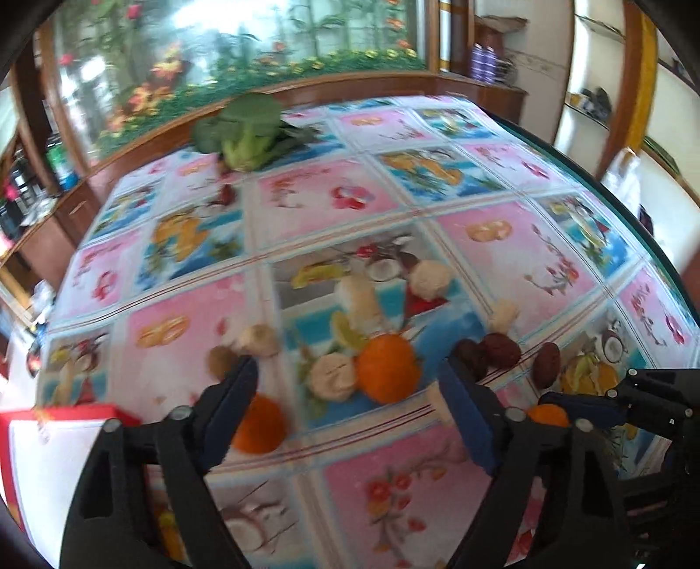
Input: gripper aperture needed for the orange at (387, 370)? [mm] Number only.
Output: 30
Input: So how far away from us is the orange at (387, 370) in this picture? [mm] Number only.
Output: 119
